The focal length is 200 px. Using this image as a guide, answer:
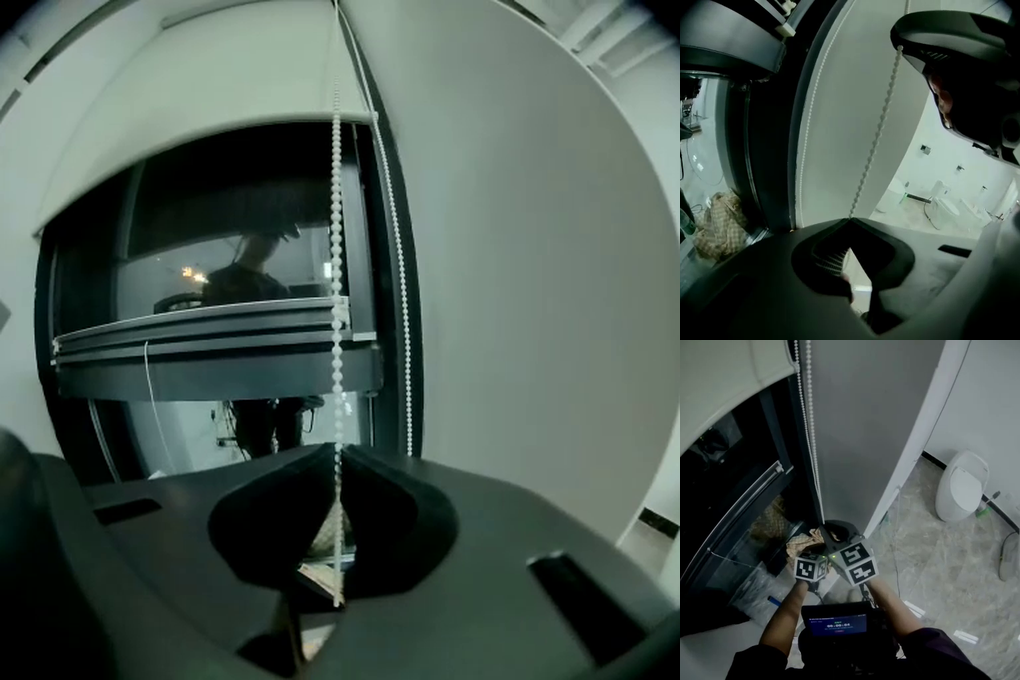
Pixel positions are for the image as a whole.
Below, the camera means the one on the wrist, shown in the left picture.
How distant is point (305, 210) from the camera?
0.270 metres

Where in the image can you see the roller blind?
(174, 120)

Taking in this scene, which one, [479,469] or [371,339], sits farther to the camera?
[371,339]

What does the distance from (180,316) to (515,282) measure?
1.223 feet

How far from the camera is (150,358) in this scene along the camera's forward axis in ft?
0.811

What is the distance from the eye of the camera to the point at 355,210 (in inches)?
10.17

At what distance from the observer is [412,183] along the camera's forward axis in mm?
206

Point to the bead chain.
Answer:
(335, 266)

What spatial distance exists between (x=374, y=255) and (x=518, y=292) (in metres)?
0.203

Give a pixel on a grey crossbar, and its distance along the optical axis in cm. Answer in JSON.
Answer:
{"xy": [216, 350], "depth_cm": 24.8}

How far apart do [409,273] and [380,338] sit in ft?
0.317

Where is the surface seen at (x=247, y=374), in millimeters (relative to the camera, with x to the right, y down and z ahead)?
(-131, 48, 267)

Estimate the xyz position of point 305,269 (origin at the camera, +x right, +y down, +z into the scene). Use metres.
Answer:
(-0.050, -0.101, 0.274)

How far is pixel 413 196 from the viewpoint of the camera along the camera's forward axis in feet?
0.691

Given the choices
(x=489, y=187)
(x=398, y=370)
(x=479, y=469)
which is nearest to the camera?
(x=489, y=187)

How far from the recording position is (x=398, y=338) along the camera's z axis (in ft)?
0.774

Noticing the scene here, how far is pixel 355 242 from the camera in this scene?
260mm

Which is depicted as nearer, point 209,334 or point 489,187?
point 489,187

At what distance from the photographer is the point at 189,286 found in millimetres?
266

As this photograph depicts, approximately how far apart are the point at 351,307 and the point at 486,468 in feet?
0.751
